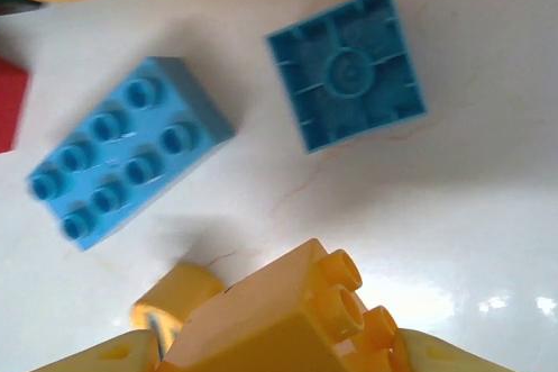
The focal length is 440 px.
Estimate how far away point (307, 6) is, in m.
0.127
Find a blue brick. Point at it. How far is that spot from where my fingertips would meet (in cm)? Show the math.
Where the fingertips would meet: pixel (277, 357), depth: about 9.4 cm
Blue brick: pixel (344, 60), depth: about 11.2 cm
Ahead = object depth - fingertip depth = 11.2 - 9.4 = 1.8 cm
Right of the fingertips: about 1.7 cm
Down from the fingertips: about -6.9 cm
Total distance = sqrt(ahead^2 + right^2 + down^2) = sqrt(1.8^2 + 1.7^2 + (-6.9)^2) = 7.3 cm
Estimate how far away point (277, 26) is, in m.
0.131
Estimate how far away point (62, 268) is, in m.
0.178
